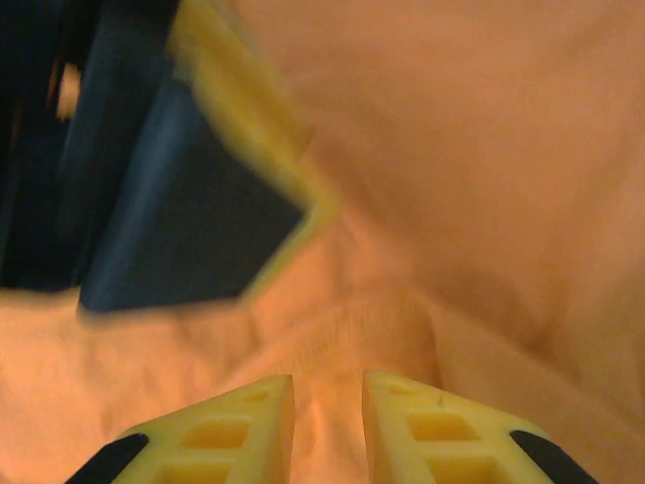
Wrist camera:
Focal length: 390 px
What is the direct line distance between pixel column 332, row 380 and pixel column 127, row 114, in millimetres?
roughly 125 millimetres
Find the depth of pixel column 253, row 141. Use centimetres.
roughly 7.2 centimetres
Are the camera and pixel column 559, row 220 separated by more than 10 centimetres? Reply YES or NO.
YES
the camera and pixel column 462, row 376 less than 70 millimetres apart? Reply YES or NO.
NO
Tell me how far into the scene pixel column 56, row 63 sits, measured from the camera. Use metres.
roughly 0.062 metres
